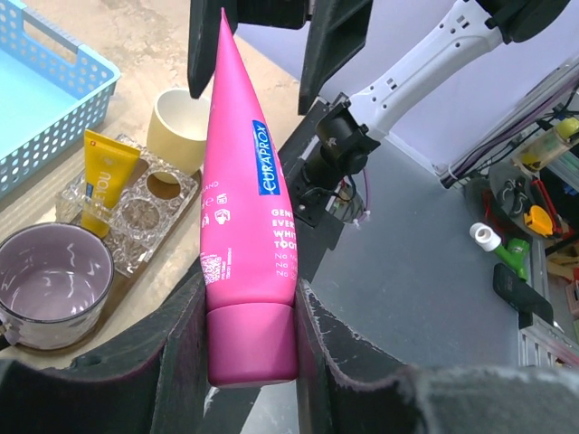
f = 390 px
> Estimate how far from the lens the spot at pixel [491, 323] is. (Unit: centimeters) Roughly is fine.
69
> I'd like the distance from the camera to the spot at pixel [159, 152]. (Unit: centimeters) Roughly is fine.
45
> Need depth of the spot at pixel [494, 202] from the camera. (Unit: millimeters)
819
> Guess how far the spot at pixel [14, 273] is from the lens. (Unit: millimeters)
324
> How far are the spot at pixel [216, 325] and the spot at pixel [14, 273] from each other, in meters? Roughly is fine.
0.30
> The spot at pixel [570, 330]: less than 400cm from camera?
Yes
